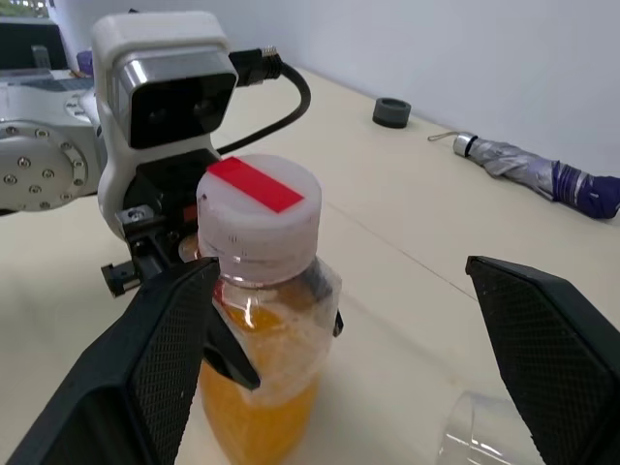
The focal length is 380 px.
Find the distance between the point at x=54, y=102 and the camera. (in mm) No need to be exact. Spell it out. Two hundred seven millimetres.
Identify the one closer to the camera: the point at x=258, y=294 or the point at x=149, y=400. The point at x=149, y=400.
Depth estimate for the point at x=556, y=335, please. (in mm) No need to be exact. Spell it out. Sixty-eight millimetres.
Quick one: depth of the point at x=414, y=327, in mm? No need to be exact. Spell it out. Three hundred six millimetres.
For the point at x=108, y=125 and the point at x=373, y=408, whose distance to the camera is larger? The point at x=373, y=408.
Could you tell me how far apart the point at x=373, y=408 and the point at x=149, y=400 really are, in mm? No need to be exact. Spell it out. Two hundred fifteen millimetres.
